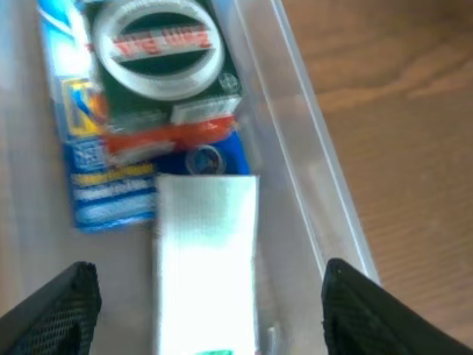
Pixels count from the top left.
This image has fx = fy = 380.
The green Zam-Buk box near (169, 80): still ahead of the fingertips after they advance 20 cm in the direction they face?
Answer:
Nope
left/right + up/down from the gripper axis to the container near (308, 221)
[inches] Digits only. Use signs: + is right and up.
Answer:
[2.8, -3.4]
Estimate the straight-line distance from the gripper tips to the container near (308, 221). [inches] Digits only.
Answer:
6.9
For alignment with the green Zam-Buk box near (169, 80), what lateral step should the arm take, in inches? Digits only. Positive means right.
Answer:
-0.6
